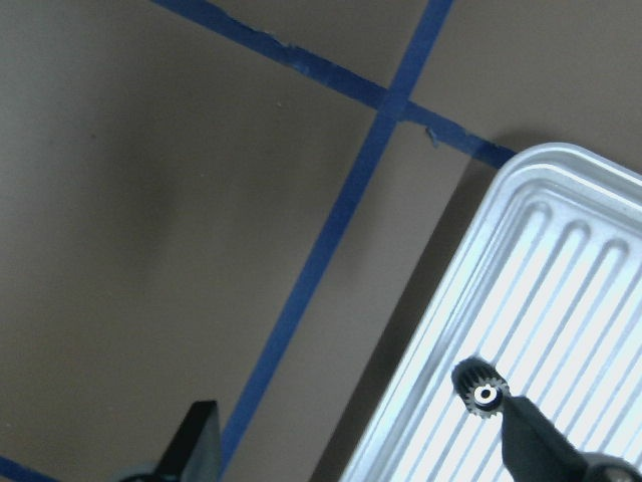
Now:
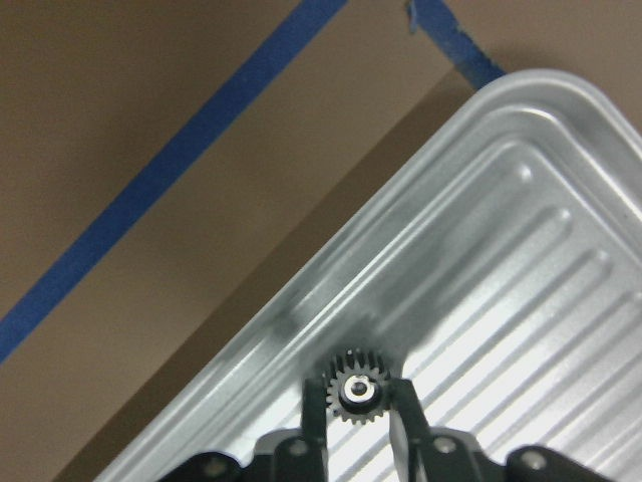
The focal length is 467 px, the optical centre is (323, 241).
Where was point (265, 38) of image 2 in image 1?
[343, 184]
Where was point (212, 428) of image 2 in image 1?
[391, 445]
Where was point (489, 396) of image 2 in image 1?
[573, 361]
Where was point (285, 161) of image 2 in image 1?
[381, 255]
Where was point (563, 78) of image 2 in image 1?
[549, 147]
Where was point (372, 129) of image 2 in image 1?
[432, 215]
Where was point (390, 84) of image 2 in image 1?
[434, 183]
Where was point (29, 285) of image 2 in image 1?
[242, 392]
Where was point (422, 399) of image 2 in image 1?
[528, 379]
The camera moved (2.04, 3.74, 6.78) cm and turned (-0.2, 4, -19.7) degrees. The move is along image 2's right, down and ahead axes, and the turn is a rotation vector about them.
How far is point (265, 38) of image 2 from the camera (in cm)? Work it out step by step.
In image 1: (343, 184)
Lens distortion: small
Corrected for the turn = (343, 184) rotated by (0.2, -4, 19.7) degrees = (329, 187)
Shift in y = 187 - 38 = 149 px
Pixels from centre = 187 - 241 = -54 px
Depth = (focal length * move down - pixels from centre * move ahead) / shift = (467 * 3.74 - (-54) * 6.78) / 149 = (1746.58 - (-366.12)) / 149 = 2112.7 / 149 = 14.2 cm
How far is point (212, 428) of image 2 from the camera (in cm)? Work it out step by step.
In image 1: (391, 445)
Lens distortion: small
Corrected for the turn = (391, 445) rotated by (0.2, -4, 19.7) degrees = (287, 448)
Shift in x = 287 - 212 = 75 px
Pixels from centre = 287 - 323 = -36 px
Depth = (focal length * move right - pixels from centre * move ahead) / shift = (467 * 2.04 - (-36) * 6.78) / 75 = (952.68 - (-244.08)) / 75 = 1196.76 / 75 = 16.0 cm
